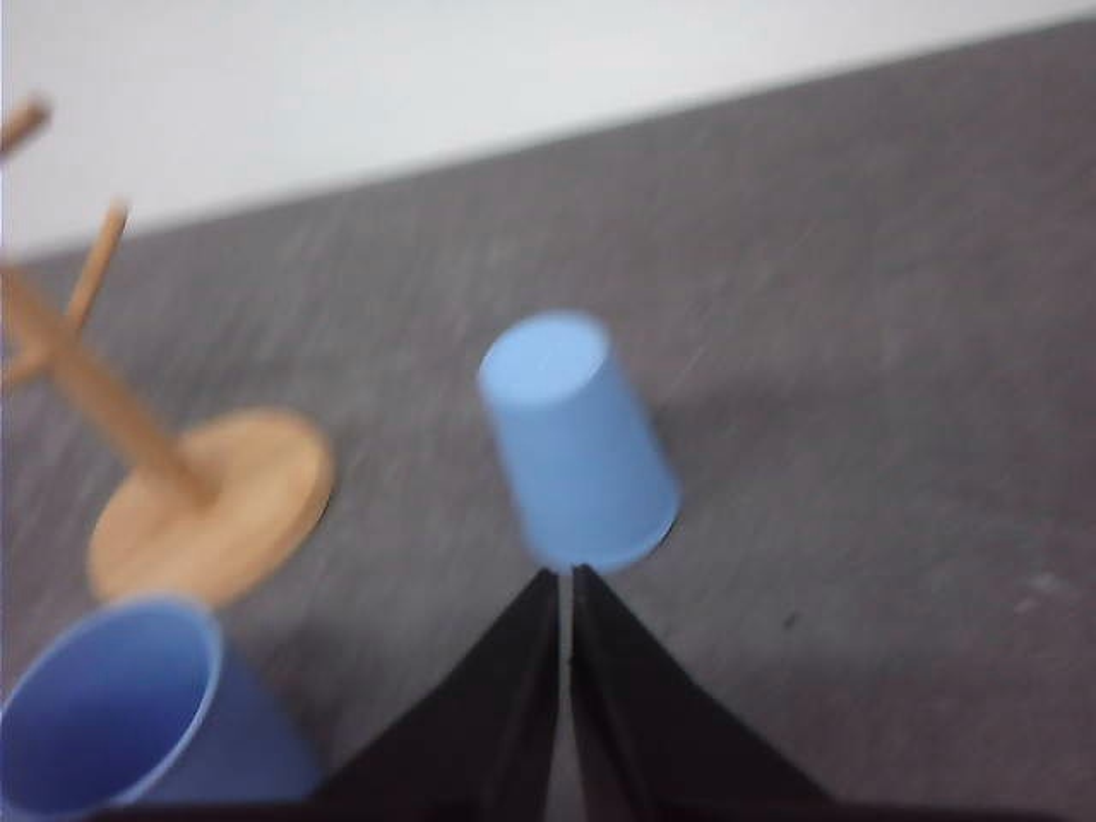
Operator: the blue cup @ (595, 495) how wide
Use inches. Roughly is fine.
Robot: 3 in.
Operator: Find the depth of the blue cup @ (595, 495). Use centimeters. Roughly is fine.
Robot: 34 cm.
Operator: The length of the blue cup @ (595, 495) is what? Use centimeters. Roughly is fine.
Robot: 12 cm.
